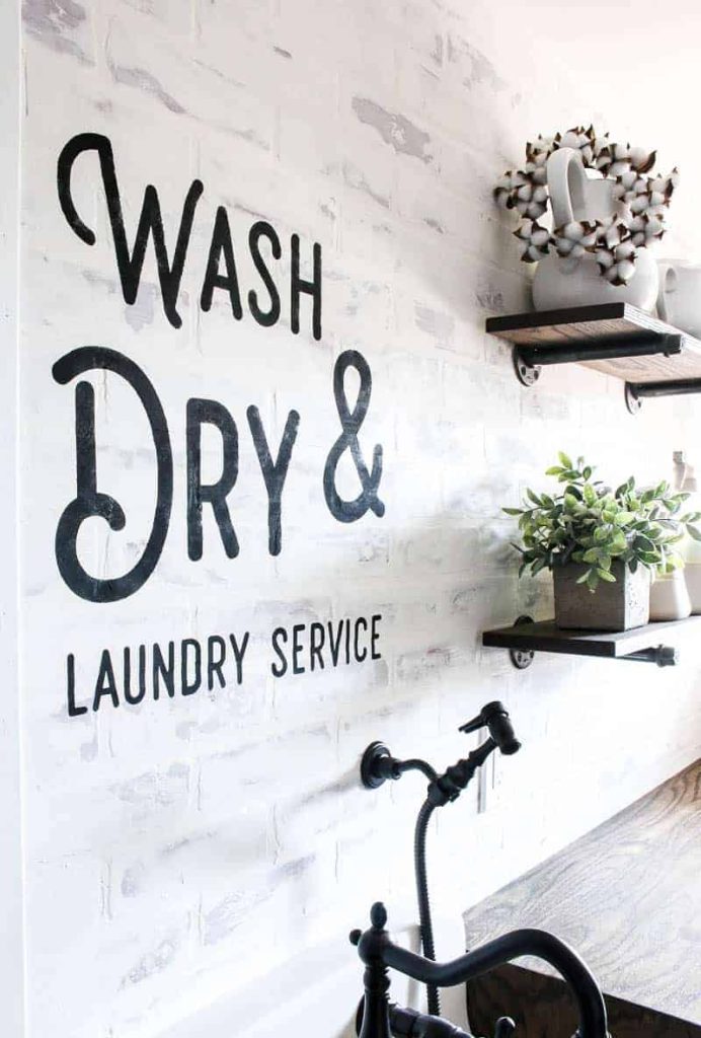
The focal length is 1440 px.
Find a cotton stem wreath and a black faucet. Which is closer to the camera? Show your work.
Cotton stem wreath: pixel (600, 232), depth ~ 204.1 cm
Black faucet: pixel (438, 798), depth ~ 183.5 cm
Comparison: 183.5 < 204.1
Closer: black faucet
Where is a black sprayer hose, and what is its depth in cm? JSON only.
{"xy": [424, 898], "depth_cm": 186.1}
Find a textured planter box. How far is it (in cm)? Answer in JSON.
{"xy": [603, 600], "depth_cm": 206.8}
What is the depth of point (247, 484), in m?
1.69
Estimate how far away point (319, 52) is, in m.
1.80
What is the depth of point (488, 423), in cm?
213.2
